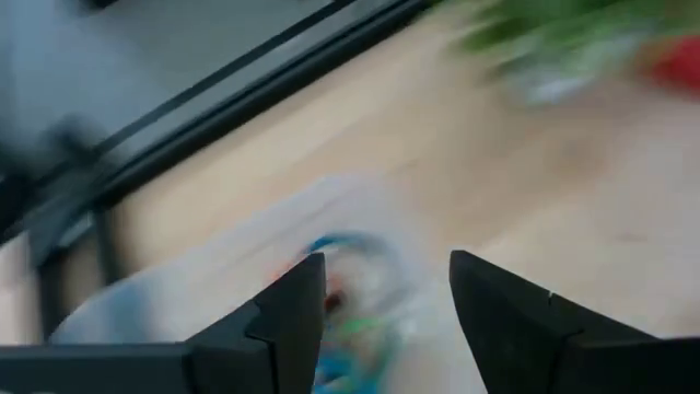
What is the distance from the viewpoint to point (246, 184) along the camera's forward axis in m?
0.309

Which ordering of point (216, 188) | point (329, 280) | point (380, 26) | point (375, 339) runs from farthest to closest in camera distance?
point (380, 26)
point (216, 188)
point (329, 280)
point (375, 339)

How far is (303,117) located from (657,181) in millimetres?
277

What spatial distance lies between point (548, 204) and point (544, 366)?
21.9 centimetres

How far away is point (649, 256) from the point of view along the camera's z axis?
0.743 feet

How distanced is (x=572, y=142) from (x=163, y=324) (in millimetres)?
343

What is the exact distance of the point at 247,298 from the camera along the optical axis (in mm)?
268

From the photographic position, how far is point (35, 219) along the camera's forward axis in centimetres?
30.5

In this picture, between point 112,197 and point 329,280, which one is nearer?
point 329,280

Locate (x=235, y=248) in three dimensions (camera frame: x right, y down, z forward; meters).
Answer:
(-0.095, 0.039, 0.286)

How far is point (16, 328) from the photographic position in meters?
0.295

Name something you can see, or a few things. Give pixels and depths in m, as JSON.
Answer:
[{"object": "bin", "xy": [219, 287], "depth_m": 0.275}]

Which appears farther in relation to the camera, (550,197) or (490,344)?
(550,197)

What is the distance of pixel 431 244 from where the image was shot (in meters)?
0.257

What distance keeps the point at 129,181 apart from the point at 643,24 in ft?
1.268

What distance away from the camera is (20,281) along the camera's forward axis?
1.028 feet

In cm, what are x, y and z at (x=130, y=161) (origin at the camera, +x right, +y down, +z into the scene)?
(-20.2, -3.6, 31.9)

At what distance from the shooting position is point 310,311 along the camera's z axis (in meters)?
0.082
